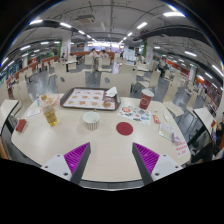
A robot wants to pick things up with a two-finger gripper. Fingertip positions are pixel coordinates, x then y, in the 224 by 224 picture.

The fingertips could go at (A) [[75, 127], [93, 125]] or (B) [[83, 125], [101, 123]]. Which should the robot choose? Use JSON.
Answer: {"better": "B", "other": "finger_hits_object"}

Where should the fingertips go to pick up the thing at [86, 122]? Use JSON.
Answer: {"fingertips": [[82, 121], [100, 120]]}

